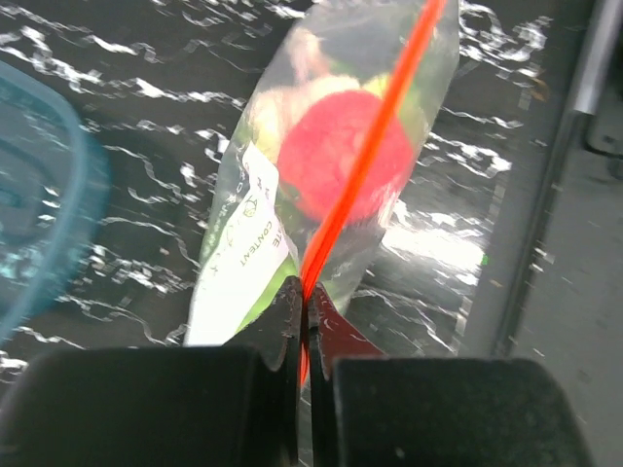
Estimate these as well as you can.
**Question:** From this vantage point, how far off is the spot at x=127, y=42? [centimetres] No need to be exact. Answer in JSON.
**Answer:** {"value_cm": 40}

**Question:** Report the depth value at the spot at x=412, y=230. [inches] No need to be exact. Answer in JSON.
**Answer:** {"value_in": 13}

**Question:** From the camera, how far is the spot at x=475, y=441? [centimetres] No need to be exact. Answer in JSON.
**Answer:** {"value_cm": 3}

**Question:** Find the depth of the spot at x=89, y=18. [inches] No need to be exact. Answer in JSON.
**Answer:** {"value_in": 16}

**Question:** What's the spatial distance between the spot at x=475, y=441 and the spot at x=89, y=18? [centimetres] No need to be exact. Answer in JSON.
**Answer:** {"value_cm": 52}

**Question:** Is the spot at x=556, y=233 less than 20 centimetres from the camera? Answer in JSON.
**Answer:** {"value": false}

